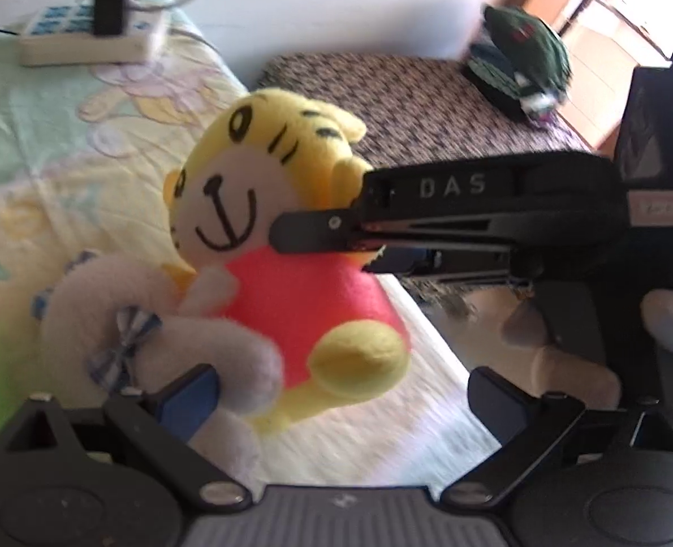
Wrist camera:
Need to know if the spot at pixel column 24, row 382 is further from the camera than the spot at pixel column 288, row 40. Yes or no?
no

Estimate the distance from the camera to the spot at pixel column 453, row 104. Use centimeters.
78

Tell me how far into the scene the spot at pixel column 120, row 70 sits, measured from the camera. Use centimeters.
35

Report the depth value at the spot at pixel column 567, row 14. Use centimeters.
107

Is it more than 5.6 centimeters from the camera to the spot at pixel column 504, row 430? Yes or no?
yes

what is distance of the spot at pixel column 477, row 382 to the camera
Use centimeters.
12

